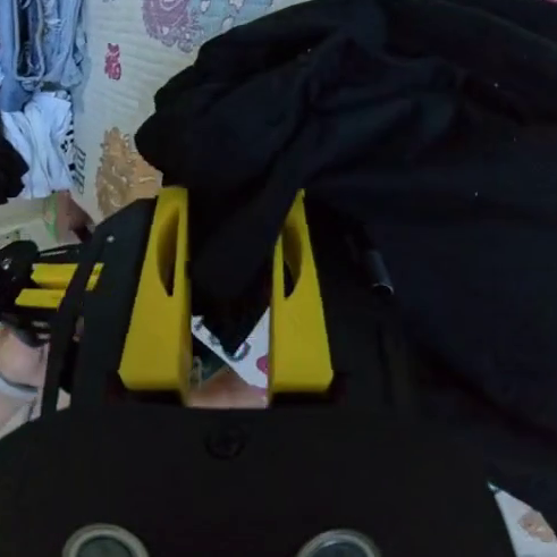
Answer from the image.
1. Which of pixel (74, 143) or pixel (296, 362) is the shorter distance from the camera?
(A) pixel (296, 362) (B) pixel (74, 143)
(A)
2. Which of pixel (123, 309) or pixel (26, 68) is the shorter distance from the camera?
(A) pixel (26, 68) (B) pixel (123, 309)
(B)
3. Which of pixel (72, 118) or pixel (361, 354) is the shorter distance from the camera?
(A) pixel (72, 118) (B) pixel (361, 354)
(B)
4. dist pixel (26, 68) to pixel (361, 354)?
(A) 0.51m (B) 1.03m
(A)
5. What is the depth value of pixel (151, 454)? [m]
0.05m.
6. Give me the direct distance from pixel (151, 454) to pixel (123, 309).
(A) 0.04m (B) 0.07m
(A)
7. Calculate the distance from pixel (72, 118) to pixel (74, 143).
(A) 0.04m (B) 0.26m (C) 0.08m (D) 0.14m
(A)
